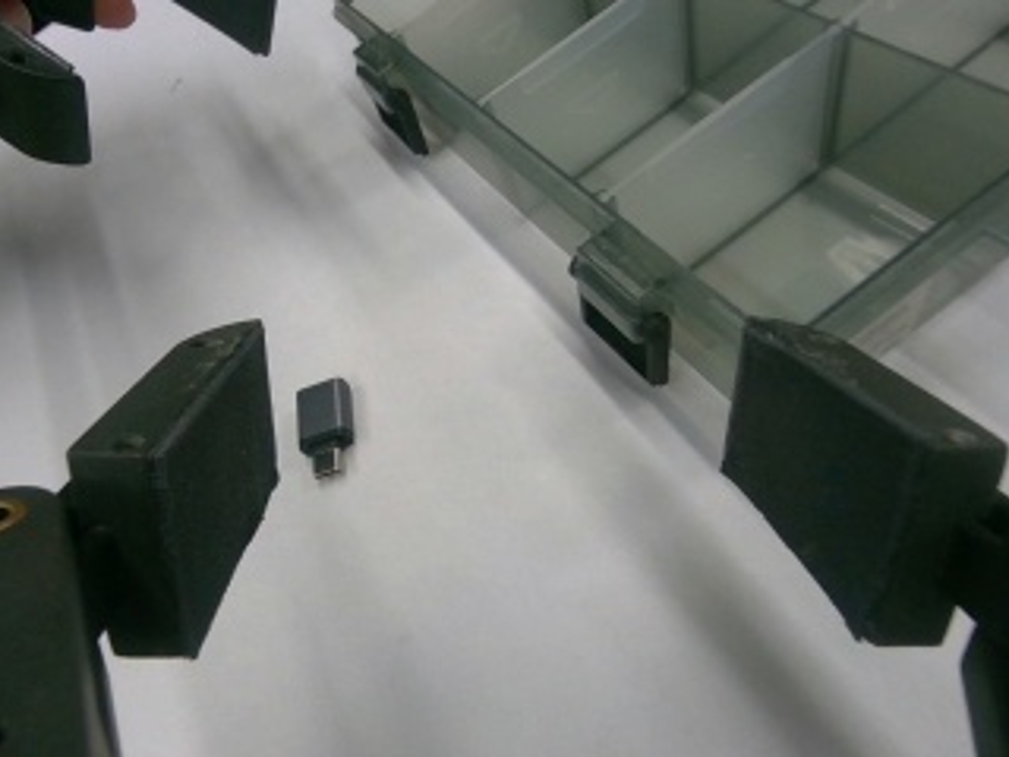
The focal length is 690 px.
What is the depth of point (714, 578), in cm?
13.7
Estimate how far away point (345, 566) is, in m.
0.167
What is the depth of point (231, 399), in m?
0.078
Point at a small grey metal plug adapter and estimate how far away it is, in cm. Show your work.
Pixel: (326, 433)
Opposite edges: (324, 383), (324, 477)
Span in the image = 477 − 383 = 94 px
Actual span ≈ 2.6 cm
Distance = focal length × actual span ÷ span in the image = 690 × 2.6 ÷ 94 = 19.1 cm
